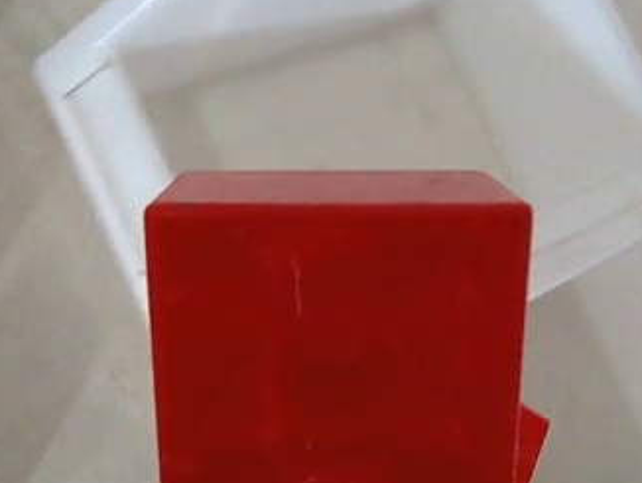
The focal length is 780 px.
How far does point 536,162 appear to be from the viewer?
31.2 cm

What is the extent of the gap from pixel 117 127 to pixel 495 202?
188 mm

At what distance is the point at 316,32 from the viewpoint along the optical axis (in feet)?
0.972

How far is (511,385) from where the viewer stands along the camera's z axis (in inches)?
2.53

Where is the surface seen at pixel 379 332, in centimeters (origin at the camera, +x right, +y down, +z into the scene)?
(0.5, 0.7, 6.3)

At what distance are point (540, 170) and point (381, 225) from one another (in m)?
0.265

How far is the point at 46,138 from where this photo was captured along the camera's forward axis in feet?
0.875

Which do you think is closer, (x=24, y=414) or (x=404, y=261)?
(x=404, y=261)

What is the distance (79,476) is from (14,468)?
0.77 inches

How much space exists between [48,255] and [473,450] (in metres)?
0.218

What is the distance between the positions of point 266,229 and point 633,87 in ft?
0.767

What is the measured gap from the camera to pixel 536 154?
12.23 inches

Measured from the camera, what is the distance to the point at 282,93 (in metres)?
0.301

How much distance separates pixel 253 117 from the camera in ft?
0.965

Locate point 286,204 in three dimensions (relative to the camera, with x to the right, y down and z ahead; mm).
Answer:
(-3, -3, 61)

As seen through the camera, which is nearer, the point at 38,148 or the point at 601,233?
the point at 601,233

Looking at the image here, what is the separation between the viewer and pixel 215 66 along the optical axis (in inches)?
11.20

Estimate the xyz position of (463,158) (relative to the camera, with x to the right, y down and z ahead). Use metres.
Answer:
(0.059, -0.034, 0.321)

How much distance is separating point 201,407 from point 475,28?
0.920ft

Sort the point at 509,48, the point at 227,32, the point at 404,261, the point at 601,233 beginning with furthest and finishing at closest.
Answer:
the point at 509,48 > the point at 227,32 > the point at 601,233 > the point at 404,261

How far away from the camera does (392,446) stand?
6.5cm

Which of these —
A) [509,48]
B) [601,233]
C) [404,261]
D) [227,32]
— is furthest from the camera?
[509,48]

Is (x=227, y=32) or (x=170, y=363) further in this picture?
(x=227, y=32)
